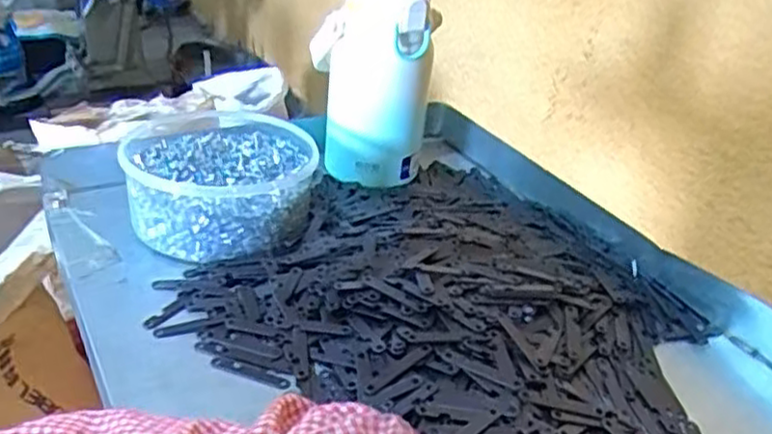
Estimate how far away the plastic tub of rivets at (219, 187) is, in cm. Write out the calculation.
Endpoints: (118, 164), (321, 165)
True size ≈ 16.7 cm
Apparent size = √((321 − 118)² + (165 − 164)²) = 203 px
Focal length ≈ 720 px
Distance = focal length × true size ÷ apparent size = 720 × 16.7 ÷ 203 = 59.2 cm
